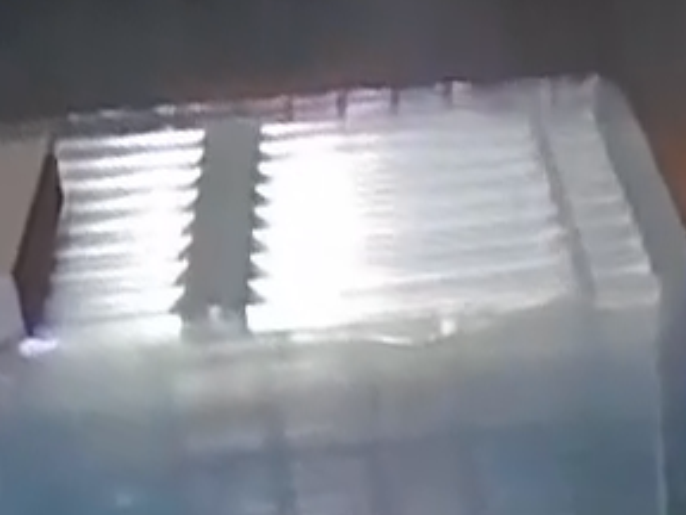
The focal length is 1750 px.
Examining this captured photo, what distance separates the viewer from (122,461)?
0.512m

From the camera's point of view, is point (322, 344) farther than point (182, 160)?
No

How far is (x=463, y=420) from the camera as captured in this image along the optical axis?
1.664 ft

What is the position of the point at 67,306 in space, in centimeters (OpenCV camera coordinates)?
(-8.0, 1.4, 51.6)

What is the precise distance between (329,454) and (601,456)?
3.18 inches

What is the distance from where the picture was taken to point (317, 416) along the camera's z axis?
50.3 cm

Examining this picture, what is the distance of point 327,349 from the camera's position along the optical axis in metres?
0.499

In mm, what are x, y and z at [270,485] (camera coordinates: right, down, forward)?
(-21, 67, 515)

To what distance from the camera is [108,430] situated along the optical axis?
50.7cm

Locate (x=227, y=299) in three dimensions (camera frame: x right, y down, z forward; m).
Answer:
(-0.033, 0.012, 0.507)

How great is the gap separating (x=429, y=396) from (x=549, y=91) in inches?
6.12

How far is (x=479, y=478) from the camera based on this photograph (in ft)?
1.699

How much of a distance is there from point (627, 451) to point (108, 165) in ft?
0.667

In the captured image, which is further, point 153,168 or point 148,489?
point 153,168

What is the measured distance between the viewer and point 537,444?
1.682 ft

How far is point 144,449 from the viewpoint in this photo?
50.9cm

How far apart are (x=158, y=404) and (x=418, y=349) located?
0.077 meters

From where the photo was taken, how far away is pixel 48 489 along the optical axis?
1.693ft

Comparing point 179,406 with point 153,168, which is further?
point 153,168

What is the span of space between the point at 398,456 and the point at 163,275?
0.291 feet

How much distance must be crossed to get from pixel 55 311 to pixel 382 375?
0.098m
